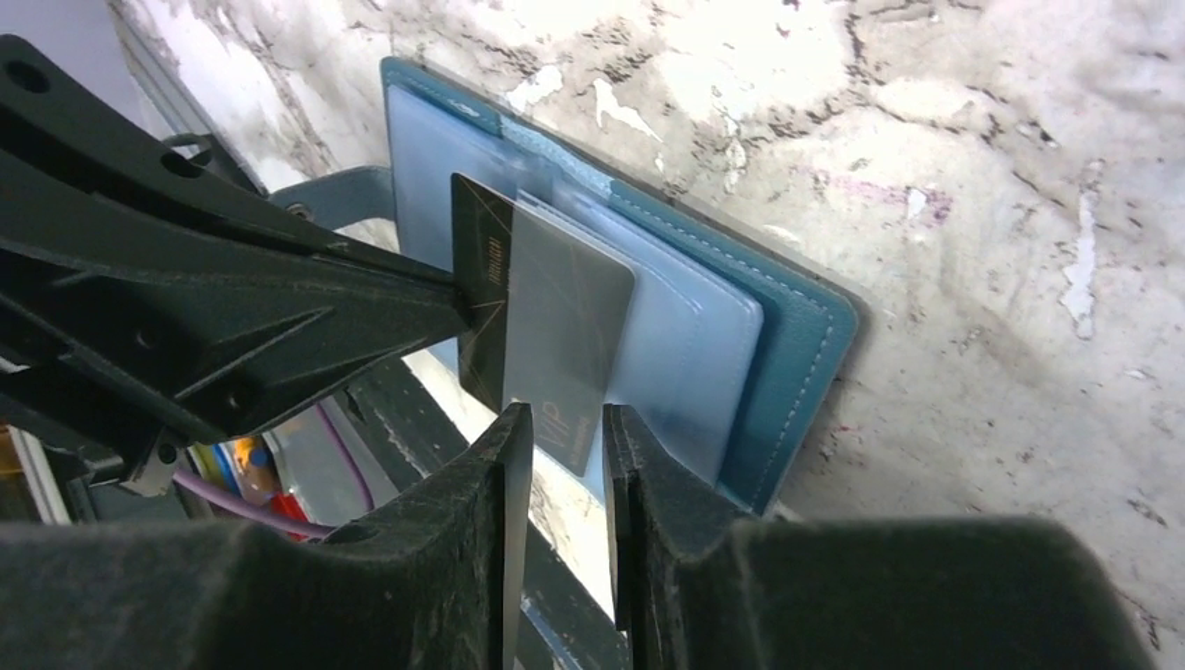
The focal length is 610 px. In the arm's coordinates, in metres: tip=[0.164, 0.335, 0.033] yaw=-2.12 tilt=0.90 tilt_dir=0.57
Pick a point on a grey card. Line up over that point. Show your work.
Grey card: pixel (569, 279)
Spot straight below the gripper: (603, 395)
Gap right in the image ≈ -0.009 m
Gap up in the image ≈ 0.031 m
Image right, in the arm's axes = (cos(yaw), sin(yaw)) = (cos(-2.12), sin(-2.12)) = (-0.522, -0.853)
Image up, in the arm's axes = (-sin(yaw), cos(yaw)) = (0.853, -0.522)
Move = gap right × image right + gap up × image up = -0.009 × (-0.522, -0.853) + 0.031 × (0.853, -0.522) = (0.031, -0.009) m
New position = tip + move = (0.164, 0.335) + (0.031, -0.009) = (0.195, 0.326) m
Length of the move = √(0.031² + (-0.009)²) = 0.032 m
Lined up before the move (within 0.02 m)? 0.032 ≥ 0.02, so no
